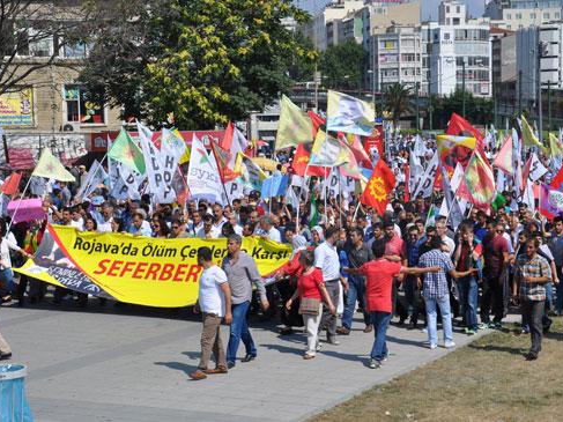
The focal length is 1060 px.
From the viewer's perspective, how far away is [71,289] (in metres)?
16.6

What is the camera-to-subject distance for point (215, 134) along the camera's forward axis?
110 ft

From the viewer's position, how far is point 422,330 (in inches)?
580

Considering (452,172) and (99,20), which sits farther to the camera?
(99,20)

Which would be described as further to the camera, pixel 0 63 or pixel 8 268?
pixel 0 63

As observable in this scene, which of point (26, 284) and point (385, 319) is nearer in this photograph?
point (385, 319)

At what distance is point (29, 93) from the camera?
53435 millimetres

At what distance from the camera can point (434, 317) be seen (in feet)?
43.6

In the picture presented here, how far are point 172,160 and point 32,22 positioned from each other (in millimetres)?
16768

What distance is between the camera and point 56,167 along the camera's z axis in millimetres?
18840

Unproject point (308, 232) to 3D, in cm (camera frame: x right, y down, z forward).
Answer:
(41, 34, 1625)

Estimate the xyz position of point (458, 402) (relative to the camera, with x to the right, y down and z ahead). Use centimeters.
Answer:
(177, 192, 1060)

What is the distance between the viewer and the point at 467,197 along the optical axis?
16.8 metres

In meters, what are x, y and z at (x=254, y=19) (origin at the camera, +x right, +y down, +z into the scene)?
(-1.03, -7.42, 41.02)

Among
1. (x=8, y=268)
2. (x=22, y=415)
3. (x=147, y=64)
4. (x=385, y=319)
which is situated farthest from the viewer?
(x=147, y=64)

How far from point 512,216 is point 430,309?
408 cm

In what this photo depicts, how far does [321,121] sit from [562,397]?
35.1 ft

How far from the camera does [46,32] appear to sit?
33.8m

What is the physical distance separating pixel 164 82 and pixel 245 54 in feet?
11.7

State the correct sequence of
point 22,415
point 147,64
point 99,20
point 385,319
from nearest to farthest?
point 22,415 < point 385,319 < point 99,20 < point 147,64

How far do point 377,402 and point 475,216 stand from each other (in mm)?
6567

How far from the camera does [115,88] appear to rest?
4254 cm

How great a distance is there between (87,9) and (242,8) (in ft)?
27.9
